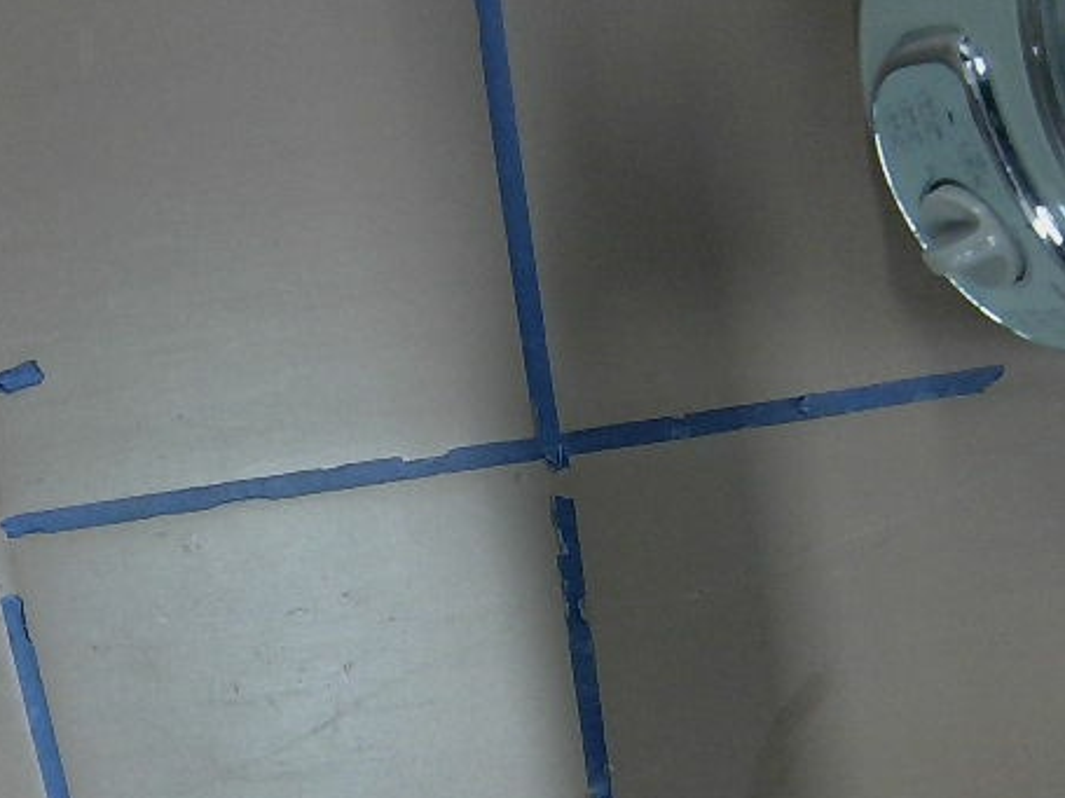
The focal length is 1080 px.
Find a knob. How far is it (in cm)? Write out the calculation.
Location: (972, 249)
Endpoints: (927, 195), (1001, 289)
Size in pixels = sqrt((1001 - 927)^2 + (289 - 195)^2) = 120 px
Physical size: about 3.9 cm
Distance = focal length * physical size / size in pixels = 1080 * 3.9 / 120 = 35.1 cm
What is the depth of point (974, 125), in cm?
32.9
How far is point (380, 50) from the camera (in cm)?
41.7
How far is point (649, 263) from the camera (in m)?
0.432
